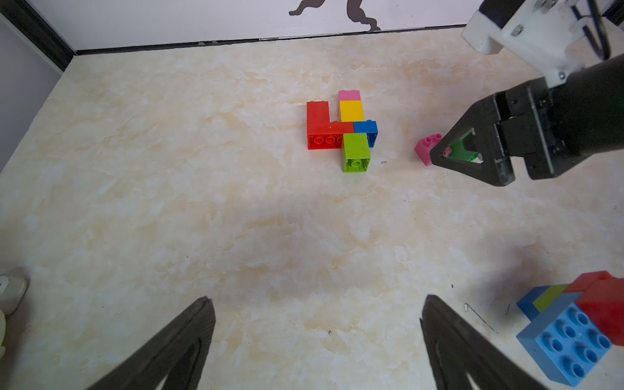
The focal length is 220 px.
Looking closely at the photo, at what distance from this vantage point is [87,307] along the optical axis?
0.229 meters

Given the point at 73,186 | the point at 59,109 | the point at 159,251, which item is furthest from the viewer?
the point at 59,109

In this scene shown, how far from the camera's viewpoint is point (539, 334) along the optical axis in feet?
0.558

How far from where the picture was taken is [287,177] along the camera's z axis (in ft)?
0.974

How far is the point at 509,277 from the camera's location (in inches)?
9.44

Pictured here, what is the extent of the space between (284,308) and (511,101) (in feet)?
0.845

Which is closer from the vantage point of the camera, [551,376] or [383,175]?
[551,376]

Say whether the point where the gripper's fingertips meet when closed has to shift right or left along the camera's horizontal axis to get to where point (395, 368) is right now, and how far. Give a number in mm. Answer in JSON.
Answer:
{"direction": "right", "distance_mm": 76}

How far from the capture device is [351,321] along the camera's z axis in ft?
0.730

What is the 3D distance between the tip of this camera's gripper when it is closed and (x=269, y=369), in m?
0.162

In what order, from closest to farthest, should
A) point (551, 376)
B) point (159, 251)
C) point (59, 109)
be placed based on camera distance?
point (551, 376), point (159, 251), point (59, 109)

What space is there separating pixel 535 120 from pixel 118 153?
0.467 meters

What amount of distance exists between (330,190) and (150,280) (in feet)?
0.743

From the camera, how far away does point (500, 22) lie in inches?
6.75

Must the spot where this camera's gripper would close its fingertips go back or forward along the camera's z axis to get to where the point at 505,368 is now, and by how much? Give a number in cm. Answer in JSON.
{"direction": "back", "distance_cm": 3.6}

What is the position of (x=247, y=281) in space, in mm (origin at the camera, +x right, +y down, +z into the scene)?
(-74, 98, 240)

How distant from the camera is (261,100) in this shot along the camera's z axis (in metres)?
0.362

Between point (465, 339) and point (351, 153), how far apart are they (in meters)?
0.222

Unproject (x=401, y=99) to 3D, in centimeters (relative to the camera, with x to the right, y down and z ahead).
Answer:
(14.4, -13.5, 36.1)

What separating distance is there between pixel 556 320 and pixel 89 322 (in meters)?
0.427

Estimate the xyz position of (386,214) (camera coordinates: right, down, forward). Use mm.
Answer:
(90, 32, 273)

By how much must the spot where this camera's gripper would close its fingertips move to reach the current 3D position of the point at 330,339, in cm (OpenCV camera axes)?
(1.6, 9.1, 12.0)

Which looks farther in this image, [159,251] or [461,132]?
[159,251]

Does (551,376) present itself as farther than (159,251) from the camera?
No

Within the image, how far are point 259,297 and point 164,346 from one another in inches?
7.05

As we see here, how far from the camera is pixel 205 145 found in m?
0.322

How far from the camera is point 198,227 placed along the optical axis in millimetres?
267
